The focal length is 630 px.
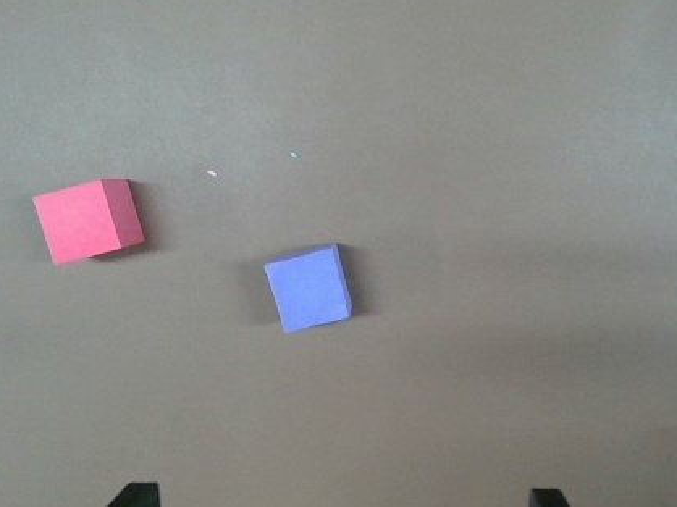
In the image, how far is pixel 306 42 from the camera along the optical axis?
577 mm

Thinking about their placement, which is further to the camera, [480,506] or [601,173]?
[480,506]

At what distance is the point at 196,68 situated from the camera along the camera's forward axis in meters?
0.584

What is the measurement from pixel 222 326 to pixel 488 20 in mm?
378

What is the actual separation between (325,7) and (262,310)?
284mm

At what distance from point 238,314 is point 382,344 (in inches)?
5.56

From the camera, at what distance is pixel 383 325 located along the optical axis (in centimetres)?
60.2

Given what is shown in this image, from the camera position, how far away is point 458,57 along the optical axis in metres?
0.572

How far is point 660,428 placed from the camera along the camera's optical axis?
1.971 ft

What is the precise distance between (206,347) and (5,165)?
0.248 meters

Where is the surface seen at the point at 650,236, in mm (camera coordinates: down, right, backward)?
(-16, 300, -581)

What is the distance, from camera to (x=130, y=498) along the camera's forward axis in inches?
5.58

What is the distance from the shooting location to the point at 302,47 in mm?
577

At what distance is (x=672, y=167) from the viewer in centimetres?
57.2

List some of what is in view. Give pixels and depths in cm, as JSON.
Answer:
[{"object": "red block", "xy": [89, 222], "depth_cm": 54.1}]

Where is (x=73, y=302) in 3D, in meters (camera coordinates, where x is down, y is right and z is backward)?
(0.048, -0.251, -0.613)

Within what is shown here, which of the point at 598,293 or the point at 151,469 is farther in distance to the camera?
the point at 151,469
